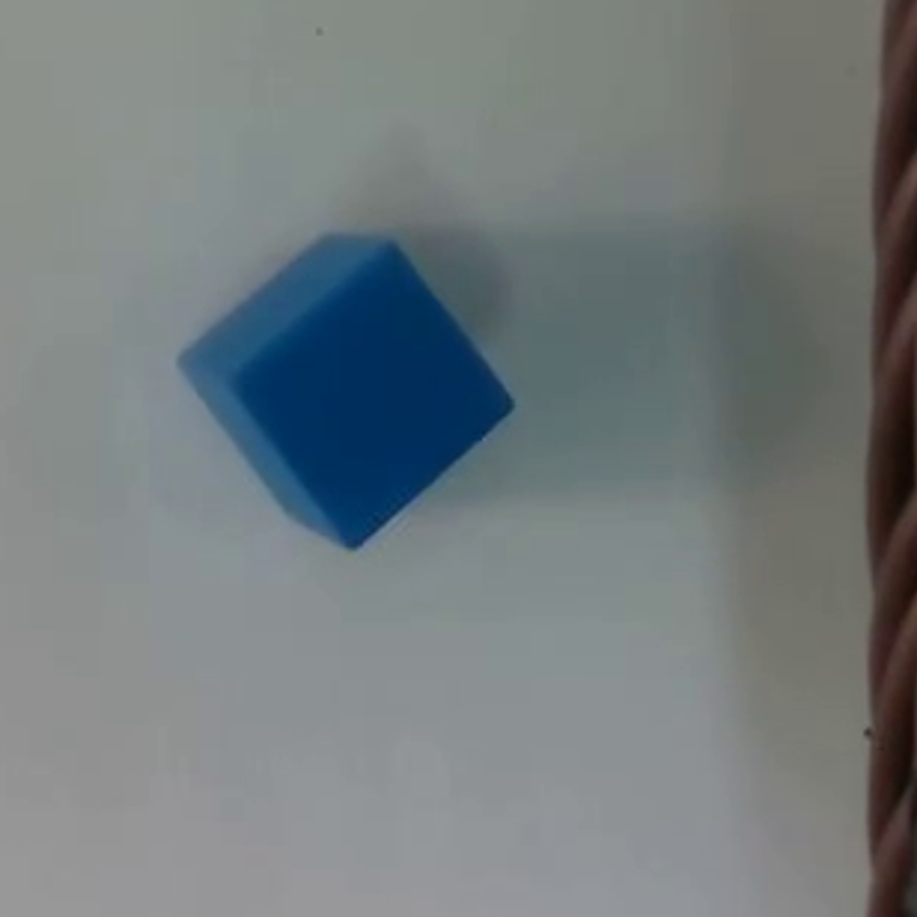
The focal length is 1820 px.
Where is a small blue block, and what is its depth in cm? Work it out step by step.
Position in the image: (343, 376)
Edges: (265, 283), (427, 485)
Size in pixels = √((427 - 265)² + (485 - 283)²) = 259 px
Physical size ≈ 3.7 cm
Distance from the camera = focal length · physical size / size in pixels = 1820 · 3.7 / 259 = 26.0 cm
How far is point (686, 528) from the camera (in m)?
0.29
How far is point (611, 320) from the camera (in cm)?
28.2
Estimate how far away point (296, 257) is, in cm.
26.5
